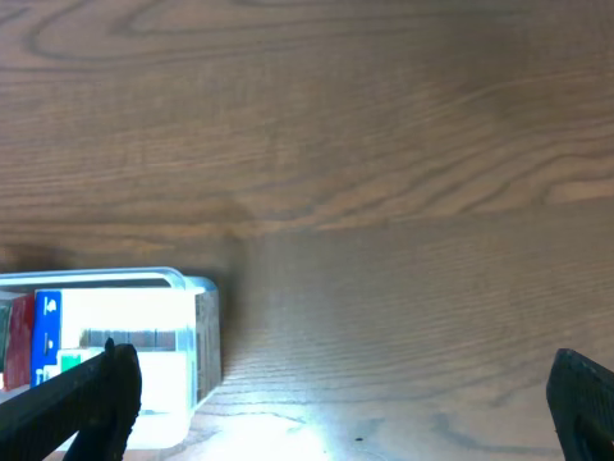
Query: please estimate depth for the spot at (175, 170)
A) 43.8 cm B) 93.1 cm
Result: A)
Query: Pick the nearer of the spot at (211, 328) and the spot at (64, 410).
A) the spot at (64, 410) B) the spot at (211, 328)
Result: A)
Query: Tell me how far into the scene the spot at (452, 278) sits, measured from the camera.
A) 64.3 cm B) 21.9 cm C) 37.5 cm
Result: C)
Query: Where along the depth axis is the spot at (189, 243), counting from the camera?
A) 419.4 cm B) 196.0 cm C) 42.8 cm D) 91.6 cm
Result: C)
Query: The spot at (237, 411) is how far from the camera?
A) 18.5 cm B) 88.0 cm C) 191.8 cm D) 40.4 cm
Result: D)
